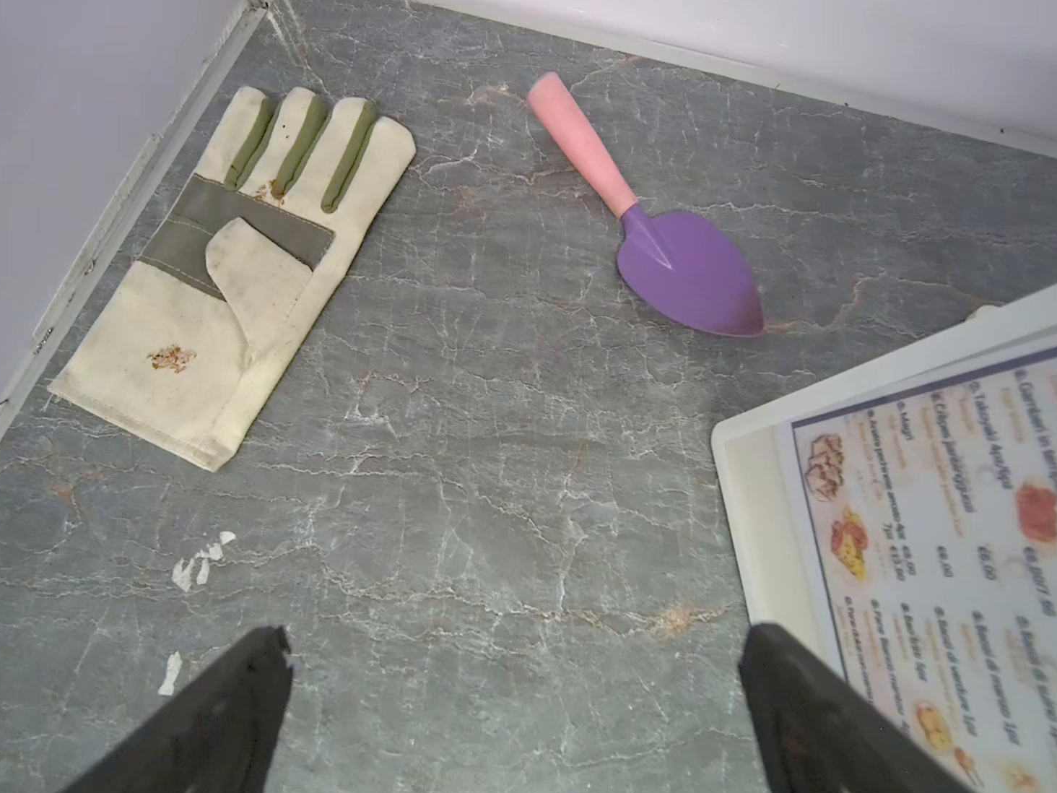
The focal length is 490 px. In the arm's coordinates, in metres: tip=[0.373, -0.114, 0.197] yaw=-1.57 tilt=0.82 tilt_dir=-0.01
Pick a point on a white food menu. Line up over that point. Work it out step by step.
White food menu: at (1004, 552)
Where the gripper would land: (500, 599)
Offset right in the image: about 0.150 m
Offset up in the image: about 0.018 m
Image right, in the arm's axes = (cos(yaw), sin(yaw)) = (cos(-1.57), sin(-1.57)) = (0.001, -1.000)
Image up, in the arm's axes = (-sin(yaw), cos(yaw)) = (1.000, 0.001)
Move = offset right * image right + offset up * image up = 0.150 * (0.001, -1.000) + 0.018 * (1.000, 0.001) = (0.018, -0.150) m
Target = tip + move = (0.373, -0.114) + (0.018, -0.150) = (0.391, -0.264) m
Distance to move = sqrt(0.018^2 + (-0.150)^2) = 0.151 m
Already lined up (within 0.02 m)? 0.151 >= 0.02, so no
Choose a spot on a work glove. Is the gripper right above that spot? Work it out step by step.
Work glove: at (223, 276)
Where the gripper would land: (500, 599)
Offset right in the image: about -0.183 m
Offset up in the image: about 0.185 m
Image right, in the arm's axes = (cos(yaw), sin(yaw)) = (cos(-1.57), sin(-1.57)) = (0.001, -1.000)
Image up, in the arm's axes = (-sin(yaw), cos(yaw)) = (1.000, 0.001)
Move = offset right * image right + offset up * image up = -0.183 * (0.001, -1.000) + 0.185 * (1.000, 0.001) = (0.185, 0.183) m
Target = tip + move = (0.373, -0.114) + (0.185, 0.183) = (0.558, 0.069) m
Distance to move = sqrt(0.185^2 + 0.183^2) = 0.260 m
Lined up (within 0.02 m)? 0.260 >= 0.02, so no
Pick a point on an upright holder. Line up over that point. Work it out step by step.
Upright holder: at (748, 480)
Where the gripper would land: (500, 599)
Offset right in the image: about 0.127 m
Offset up in the image: about 0.054 m
Image right, in the arm's axes = (cos(yaw), sin(yaw)) = (cos(-1.57), sin(-1.57)) = (0.001, -1.000)
Image up, in the arm's axes = (-sin(yaw), cos(yaw)) = (1.000, 0.001)
Move = offset right * image right + offset up * image up = 0.127 * (0.001, -1.000) + 0.054 * (1.000, 0.001) = (0.054, -0.127) m
Target = tip + move = (0.373, -0.114) + (0.054, -0.127) = (0.427, -0.241) m
Distance to move = sqrt(0.054^2 + (-0.127)^2) = 0.138 m
Already lined up (within 0.02 m)? 0.138 >= 0.02, so no
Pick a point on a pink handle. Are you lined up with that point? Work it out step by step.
Pink handle: at (585, 146)
Where the gripper would land: (500, 599)
Offset right in the image: about 0.057 m
Offset up in the image: about 0.263 m
Image right, in the arm's axes = (cos(yaw), sin(yaw)) = (cos(-1.57), sin(-1.57)) = (0.001, -1.000)
Image up, in the arm's axes = (-sin(yaw), cos(yaw)) = (1.000, 0.001)
Move = offset right * image right + offset up * image up = 0.057 * (0.001, -1.000) + 0.263 * (1.000, 0.001) = (0.263, -0.057) m
Target = tip + move = (0.373, -0.114) + (0.263, -0.057) = (0.636, -0.171) m
Distance to move = sqrt(0.263^2 + (-0.057)^2) = 0.269 m
Lined up (within 0.02 m)? 0.269 >= 0.02, so no
